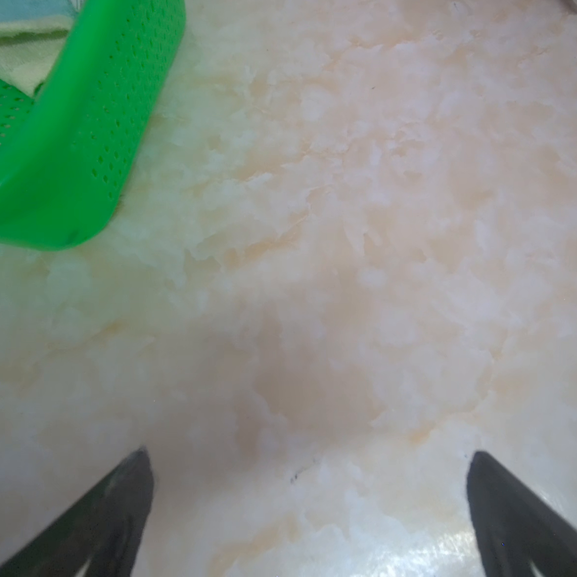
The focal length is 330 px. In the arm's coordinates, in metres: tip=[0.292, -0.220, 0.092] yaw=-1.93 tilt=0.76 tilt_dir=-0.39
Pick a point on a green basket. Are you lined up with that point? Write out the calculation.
Green basket: at (58, 145)
Where the gripper would land if lowered vertically: (299, 433)
Error right in the picture ≈ -0.085 m
Error up in the picture ≈ 0.098 m
Picture right, in the arm's axes = (cos(yaw), sin(yaw)) = (cos(-1.93), sin(-1.93)) = (-0.352, -0.936)
Picture up, in the arm's axes = (-sin(yaw), cos(yaw)) = (0.936, -0.352)
Move = error right × picture right + error up × picture up = -0.085 × (-0.352, -0.936) + 0.098 × (0.936, -0.352) = (0.122, 0.045) m
Target = tip + move = (0.292, -0.220) + (0.122, 0.045) = (0.414, -0.175) m
Length of the move = √(0.122² + 0.045²) = 0.130 m
Lined up (within 0.02 m)? 0.130 ≥ 0.02, so no
